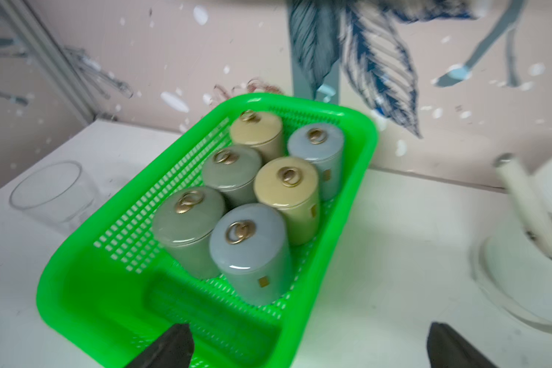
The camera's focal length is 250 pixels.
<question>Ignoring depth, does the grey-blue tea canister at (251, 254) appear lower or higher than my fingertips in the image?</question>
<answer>higher</answer>
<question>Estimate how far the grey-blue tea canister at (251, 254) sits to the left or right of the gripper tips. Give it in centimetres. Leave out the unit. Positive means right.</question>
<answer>-5.6</answer>
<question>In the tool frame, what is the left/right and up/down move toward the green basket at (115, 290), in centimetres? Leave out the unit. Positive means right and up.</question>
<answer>(-22.5, -13.5)</answer>
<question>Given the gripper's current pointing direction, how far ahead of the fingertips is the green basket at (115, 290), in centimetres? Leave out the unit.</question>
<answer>14.6</answer>
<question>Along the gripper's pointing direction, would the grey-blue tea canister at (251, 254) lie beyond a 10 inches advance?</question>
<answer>no</answer>
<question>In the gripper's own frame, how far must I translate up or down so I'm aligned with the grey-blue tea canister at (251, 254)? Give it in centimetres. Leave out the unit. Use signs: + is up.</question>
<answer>-7.0</answer>
